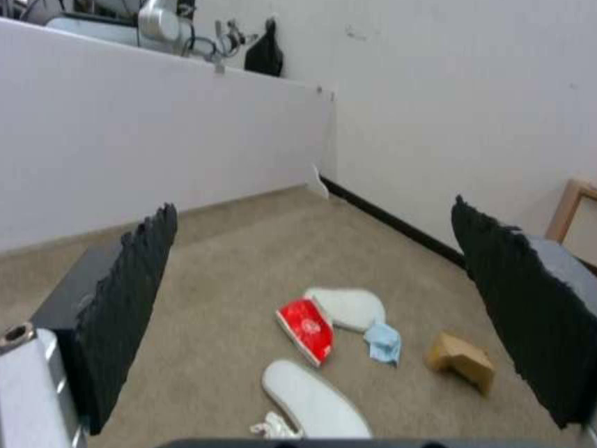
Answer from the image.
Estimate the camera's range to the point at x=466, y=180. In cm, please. ~154.6 cm.
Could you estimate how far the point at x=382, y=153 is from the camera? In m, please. ~1.744 m.
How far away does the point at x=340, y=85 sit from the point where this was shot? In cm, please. ~184.3 cm.
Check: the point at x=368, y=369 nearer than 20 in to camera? No.
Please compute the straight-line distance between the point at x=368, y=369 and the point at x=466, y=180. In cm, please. ~99.3 cm.
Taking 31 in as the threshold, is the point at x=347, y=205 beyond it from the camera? Yes.
